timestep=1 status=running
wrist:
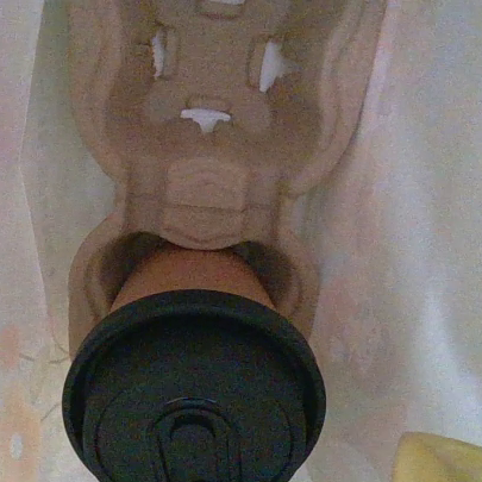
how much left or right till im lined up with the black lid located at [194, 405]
0.4 cm right or so.
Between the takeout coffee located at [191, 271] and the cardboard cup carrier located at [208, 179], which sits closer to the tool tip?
The takeout coffee is nearest.
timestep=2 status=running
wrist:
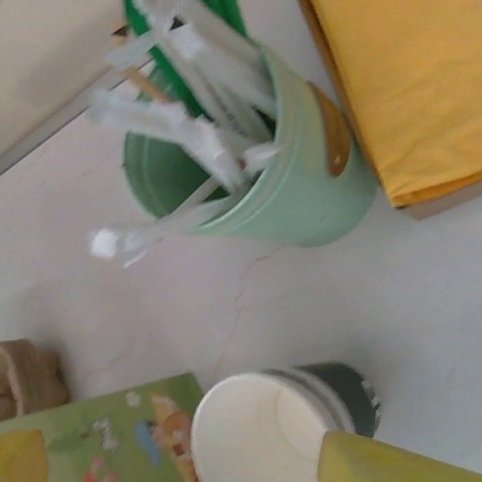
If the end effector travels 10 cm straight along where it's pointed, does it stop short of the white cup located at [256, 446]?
yep
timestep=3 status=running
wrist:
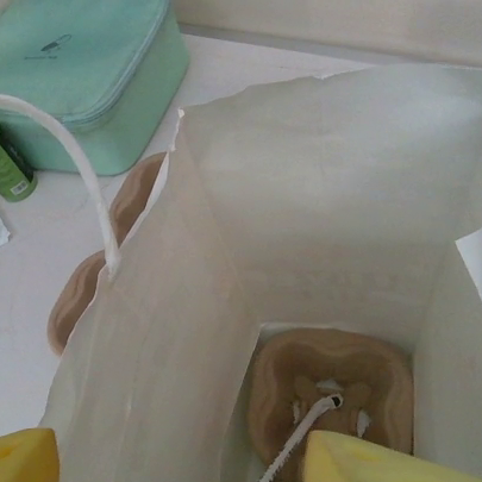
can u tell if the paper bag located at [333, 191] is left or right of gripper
Right for the paper bag located at [333, 191].
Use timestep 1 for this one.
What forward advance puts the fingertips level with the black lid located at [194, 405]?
3.8 cm ahead.
